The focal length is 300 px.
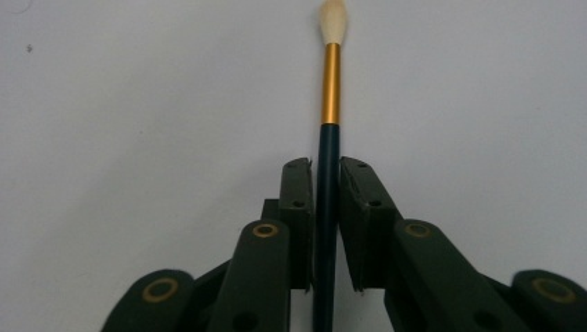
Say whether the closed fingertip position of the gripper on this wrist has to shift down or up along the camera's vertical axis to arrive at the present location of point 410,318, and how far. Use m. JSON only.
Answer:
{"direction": "down", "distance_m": 0.025}

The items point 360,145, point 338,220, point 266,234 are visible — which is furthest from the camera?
point 360,145

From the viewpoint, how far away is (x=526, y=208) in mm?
108

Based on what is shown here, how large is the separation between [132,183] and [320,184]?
0.245 feet

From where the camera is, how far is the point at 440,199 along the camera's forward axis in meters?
0.111

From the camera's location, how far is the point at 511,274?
0.103 m

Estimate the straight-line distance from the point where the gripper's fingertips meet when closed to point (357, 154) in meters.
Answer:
0.019

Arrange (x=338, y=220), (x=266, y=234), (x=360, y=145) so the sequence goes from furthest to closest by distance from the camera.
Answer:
(x=360, y=145) > (x=338, y=220) > (x=266, y=234)

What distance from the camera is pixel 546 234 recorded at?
106mm

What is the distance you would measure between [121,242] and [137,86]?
0.065m

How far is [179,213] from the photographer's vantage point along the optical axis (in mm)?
114

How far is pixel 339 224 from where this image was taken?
0.307 ft

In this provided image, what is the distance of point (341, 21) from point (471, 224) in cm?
9.6

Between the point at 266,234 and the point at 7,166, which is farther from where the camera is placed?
the point at 7,166

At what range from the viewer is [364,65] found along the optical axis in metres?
0.126

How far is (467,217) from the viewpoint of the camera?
4.28 inches

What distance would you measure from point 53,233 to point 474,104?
0.171 meters

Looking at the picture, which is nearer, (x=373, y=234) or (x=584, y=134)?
(x=373, y=234)

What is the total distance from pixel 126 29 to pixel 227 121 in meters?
0.067

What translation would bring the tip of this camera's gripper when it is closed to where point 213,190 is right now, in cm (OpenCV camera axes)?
(-4.0, 0.2, 0.2)

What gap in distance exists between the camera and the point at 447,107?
0.392ft

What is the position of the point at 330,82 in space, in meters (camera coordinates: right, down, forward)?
(0.014, -0.033, 0.118)

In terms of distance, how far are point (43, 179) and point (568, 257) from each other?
0.650ft

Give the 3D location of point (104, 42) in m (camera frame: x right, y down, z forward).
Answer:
(-0.085, -0.056, 0.134)

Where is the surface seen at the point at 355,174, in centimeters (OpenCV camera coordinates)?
(1.7, 0.3, 8.5)

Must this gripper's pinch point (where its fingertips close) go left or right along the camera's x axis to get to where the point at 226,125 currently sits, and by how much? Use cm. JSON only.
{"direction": "left", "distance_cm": 3.7}

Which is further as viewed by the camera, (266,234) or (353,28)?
(353,28)
